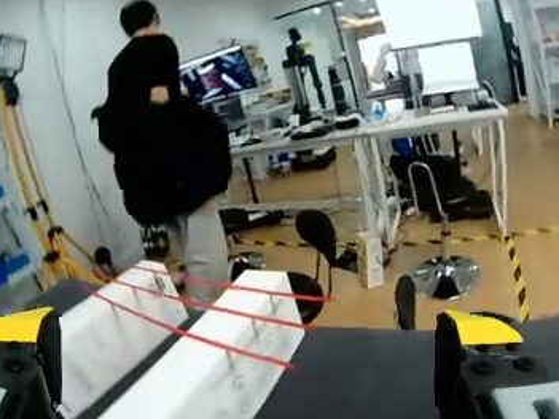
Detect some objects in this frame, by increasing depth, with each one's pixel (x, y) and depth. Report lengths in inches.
1. white table: [365, 139]; 71.2 in
2. computer monitor: [222, 74]; 99.2 in

